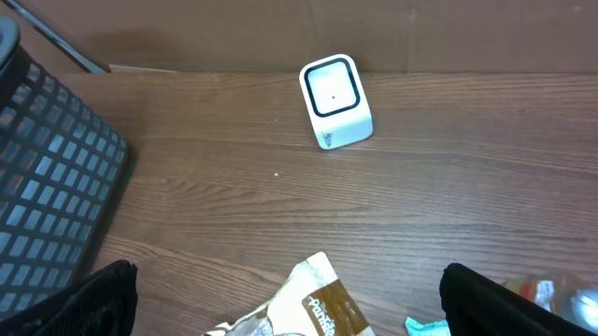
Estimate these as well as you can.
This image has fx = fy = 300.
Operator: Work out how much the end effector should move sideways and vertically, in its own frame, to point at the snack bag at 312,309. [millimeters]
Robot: right: 20 millimeters, down: 253 millimeters
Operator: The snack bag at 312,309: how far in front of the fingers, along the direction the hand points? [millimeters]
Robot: about 202 millimeters
